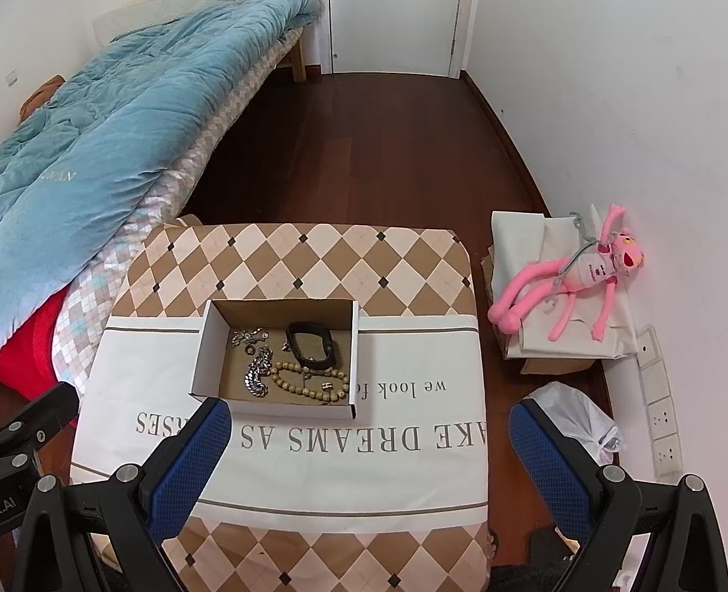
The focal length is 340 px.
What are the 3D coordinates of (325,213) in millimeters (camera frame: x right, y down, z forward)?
(-139, -297, 1182)

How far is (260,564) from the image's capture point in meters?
0.273

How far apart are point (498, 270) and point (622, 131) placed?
1.768 feet

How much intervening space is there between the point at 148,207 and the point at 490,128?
1.643 metres

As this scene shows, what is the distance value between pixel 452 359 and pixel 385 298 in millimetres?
122

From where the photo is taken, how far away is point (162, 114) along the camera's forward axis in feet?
1.780

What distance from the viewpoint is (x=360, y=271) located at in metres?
0.481

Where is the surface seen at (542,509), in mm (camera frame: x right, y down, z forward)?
(457, 543, 639)

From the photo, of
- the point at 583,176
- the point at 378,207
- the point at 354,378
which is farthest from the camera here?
the point at 378,207

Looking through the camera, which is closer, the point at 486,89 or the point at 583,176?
the point at 583,176

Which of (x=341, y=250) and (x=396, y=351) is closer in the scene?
(x=396, y=351)

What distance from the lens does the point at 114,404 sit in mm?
366

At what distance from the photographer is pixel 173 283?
18.61 inches

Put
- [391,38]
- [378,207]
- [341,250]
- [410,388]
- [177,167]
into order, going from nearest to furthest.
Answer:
1. [410,388]
2. [341,250]
3. [177,167]
4. [378,207]
5. [391,38]

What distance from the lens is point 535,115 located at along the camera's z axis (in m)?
1.069

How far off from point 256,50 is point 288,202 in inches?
23.84

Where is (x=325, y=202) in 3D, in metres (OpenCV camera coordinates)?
(-0.144, -0.347, 1.210)

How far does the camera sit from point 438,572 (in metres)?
0.271

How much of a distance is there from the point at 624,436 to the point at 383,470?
0.726 meters

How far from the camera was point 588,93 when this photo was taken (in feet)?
2.307

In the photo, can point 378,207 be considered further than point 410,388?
Yes

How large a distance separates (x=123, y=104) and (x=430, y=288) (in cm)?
102.8

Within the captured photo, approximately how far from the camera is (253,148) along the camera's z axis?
4.665ft
